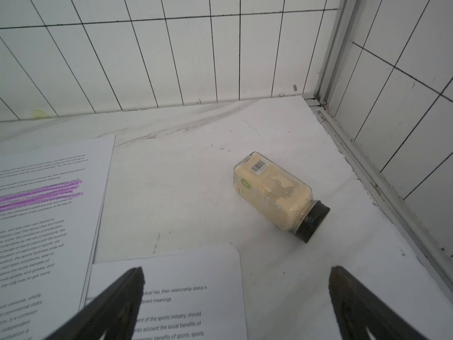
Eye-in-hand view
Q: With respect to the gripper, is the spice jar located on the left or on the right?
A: Right.
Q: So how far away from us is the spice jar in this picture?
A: 199 millimeters.
